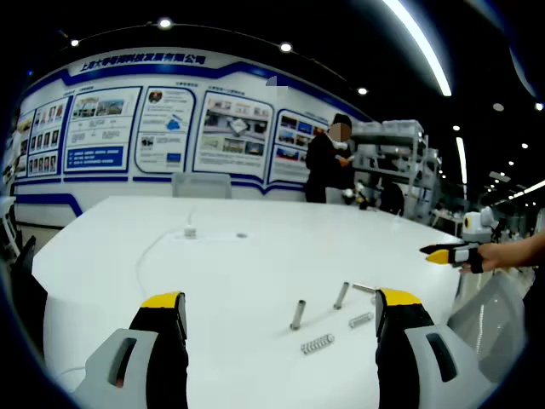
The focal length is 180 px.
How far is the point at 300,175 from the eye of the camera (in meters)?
2.666

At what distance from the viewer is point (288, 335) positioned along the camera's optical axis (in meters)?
0.225

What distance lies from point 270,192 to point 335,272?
2.148m

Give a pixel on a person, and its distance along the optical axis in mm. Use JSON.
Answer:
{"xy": [328, 163], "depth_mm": 1560}

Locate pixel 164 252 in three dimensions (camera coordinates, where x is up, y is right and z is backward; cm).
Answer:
(-11.0, -28.5, -38.1)

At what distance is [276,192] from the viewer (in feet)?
8.414

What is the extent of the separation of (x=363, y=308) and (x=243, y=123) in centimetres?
227.2

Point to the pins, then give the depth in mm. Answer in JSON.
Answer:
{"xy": [298, 314], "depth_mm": 231}

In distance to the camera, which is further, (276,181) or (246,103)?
(276,181)

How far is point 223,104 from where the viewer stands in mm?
1881

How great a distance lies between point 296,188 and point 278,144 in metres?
0.720

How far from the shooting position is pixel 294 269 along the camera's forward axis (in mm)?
426

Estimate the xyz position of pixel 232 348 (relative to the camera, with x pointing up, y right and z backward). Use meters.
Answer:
(-0.189, -0.062, -0.186)

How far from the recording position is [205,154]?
1975 millimetres

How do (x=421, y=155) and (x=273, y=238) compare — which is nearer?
(x=273, y=238)

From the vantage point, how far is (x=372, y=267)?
18.23 inches

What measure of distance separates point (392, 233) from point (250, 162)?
187.2 centimetres

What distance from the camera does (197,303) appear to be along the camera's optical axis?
25.6 cm

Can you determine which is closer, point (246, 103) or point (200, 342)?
point (200, 342)
